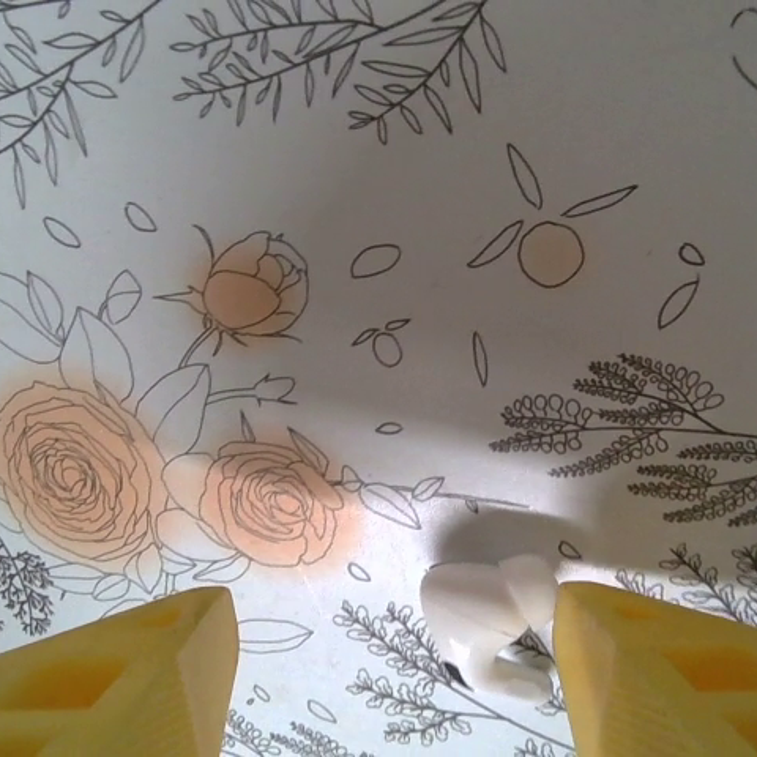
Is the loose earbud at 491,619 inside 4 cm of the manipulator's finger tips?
yes
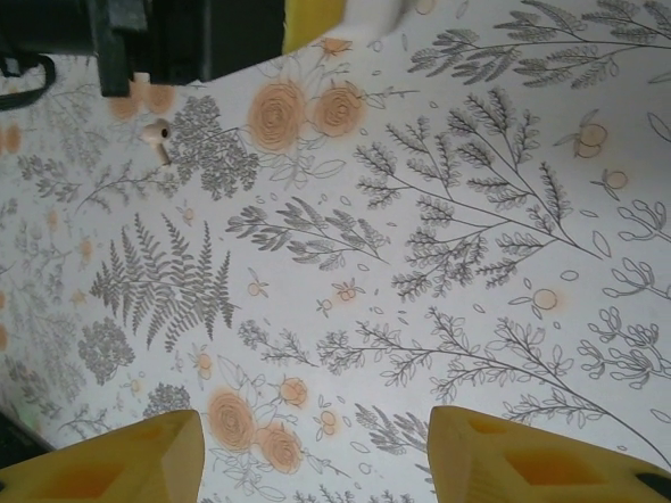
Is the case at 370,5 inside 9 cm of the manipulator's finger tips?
no
